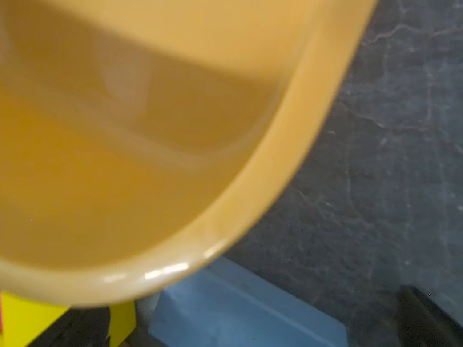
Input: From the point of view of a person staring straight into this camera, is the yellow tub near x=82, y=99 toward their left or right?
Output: right
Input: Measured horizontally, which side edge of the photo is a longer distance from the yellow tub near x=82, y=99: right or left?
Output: right
